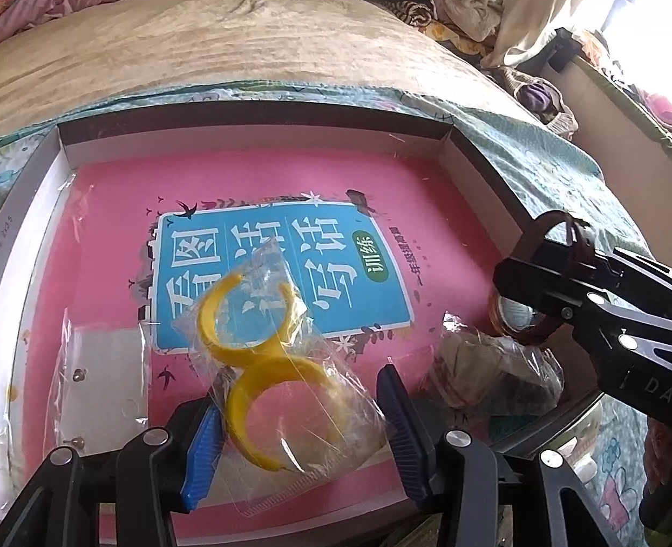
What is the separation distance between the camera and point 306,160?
21.8 centimetres

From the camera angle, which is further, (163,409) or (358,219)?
(358,219)

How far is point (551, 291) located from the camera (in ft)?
0.38

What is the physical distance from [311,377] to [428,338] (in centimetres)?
7.9

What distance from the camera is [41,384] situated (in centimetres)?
9.4

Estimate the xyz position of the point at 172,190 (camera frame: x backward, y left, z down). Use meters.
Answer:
(-0.174, 0.094, -0.050)

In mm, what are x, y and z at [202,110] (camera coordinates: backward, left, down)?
(-185, 83, -107)

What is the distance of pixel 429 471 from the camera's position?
0.219ft

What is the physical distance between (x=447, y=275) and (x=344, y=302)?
0.07 meters

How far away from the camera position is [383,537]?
82 millimetres

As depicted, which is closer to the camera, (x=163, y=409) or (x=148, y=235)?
(x=163, y=409)

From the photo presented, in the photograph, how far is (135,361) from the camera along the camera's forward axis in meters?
0.10

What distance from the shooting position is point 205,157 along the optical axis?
19.7cm

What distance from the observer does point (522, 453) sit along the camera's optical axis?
0.10 metres

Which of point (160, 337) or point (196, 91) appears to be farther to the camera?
point (196, 91)

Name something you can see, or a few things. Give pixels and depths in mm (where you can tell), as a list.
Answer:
- crumpled plastic packet (495, 377): 123 mm
- flat clear bag (106, 377)
- shallow box (9, 252)

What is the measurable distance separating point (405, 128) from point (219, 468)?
0.823 ft
